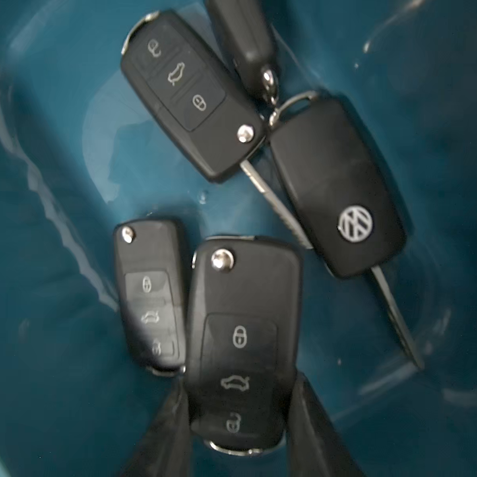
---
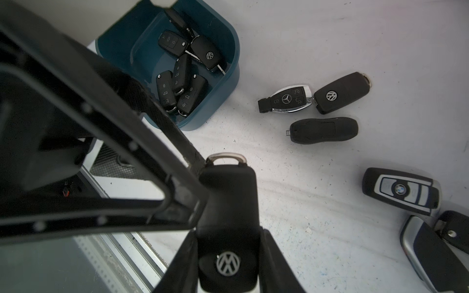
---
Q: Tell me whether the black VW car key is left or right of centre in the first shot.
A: Right.
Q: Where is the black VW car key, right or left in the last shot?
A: Right.
